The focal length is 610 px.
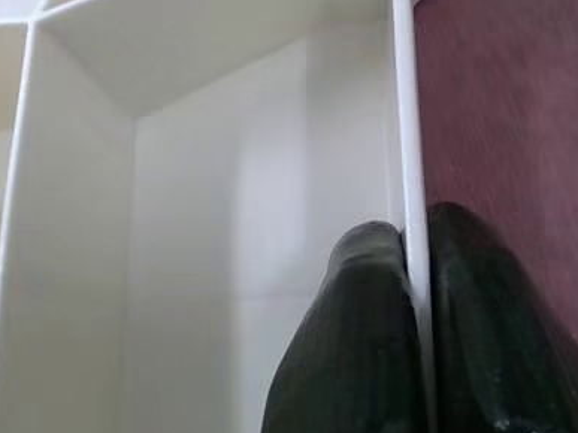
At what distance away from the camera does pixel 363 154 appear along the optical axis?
5.81 inches

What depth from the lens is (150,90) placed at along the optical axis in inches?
6.44

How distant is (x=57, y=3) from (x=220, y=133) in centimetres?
4.8

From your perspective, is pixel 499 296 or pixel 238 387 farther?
pixel 238 387

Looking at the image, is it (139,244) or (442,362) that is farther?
(139,244)

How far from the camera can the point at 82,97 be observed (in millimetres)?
153

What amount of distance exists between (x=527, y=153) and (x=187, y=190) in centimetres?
8.6

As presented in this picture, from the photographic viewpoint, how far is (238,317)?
0.481 feet

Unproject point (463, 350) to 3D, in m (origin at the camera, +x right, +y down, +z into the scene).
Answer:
(0.019, 0.014, 0.064)

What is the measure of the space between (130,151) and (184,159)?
0.015 metres

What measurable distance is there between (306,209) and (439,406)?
8.6 centimetres

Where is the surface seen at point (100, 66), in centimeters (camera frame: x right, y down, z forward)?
(-4.5, -3.7, 15.2)

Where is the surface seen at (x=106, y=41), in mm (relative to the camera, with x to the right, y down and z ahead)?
(-42, -41, 145)

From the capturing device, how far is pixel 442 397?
66 millimetres

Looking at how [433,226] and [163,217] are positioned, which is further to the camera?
[163,217]

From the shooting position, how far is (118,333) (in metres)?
0.153

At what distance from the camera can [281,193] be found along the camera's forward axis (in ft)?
0.502

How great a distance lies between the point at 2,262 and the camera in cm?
12.3

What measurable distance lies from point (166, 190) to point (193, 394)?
52mm

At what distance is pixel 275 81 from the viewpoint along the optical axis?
0.161 meters

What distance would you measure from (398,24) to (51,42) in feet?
0.287
